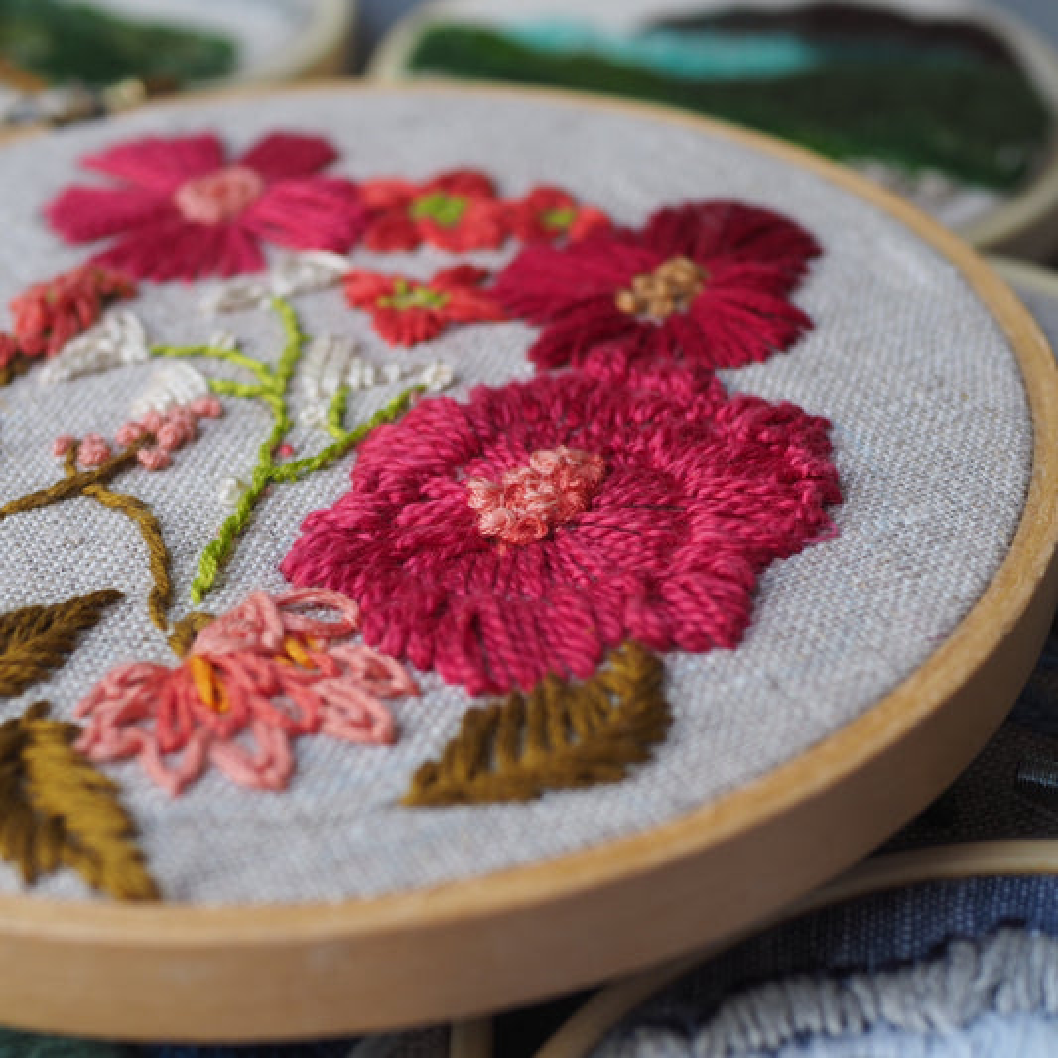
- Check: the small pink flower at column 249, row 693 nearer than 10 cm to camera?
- no
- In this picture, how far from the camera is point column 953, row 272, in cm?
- 23.4 cm
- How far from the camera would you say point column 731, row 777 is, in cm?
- 17.5 cm
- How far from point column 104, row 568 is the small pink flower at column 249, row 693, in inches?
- 0.9 in
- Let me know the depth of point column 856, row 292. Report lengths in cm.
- 23.1 cm
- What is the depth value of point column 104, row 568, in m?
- 0.196 m
